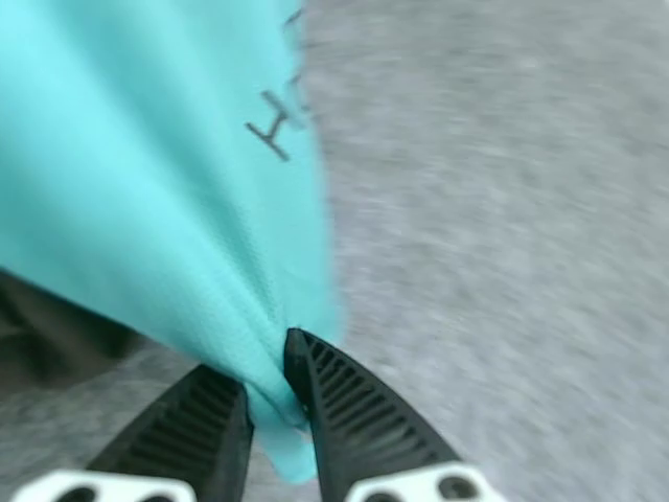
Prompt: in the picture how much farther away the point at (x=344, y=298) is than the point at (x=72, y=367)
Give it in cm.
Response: 3.7

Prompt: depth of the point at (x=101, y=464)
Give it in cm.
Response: 7.8

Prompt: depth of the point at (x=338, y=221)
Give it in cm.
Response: 19.9

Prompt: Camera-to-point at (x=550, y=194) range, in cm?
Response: 23.0

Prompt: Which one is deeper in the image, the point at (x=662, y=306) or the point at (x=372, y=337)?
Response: point at (x=662, y=306)

